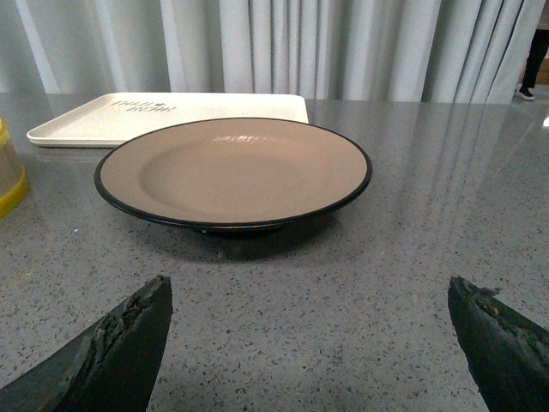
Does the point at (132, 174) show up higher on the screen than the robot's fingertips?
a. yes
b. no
a.

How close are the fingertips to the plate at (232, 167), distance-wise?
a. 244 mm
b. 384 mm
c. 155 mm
a.

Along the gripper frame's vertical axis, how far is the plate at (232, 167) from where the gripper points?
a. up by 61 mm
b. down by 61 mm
b.

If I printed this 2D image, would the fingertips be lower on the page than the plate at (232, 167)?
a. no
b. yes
b.

